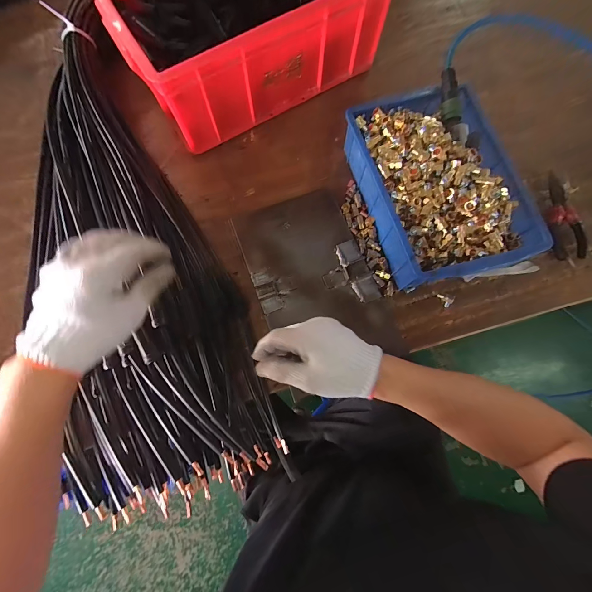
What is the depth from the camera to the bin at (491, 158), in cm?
43.2
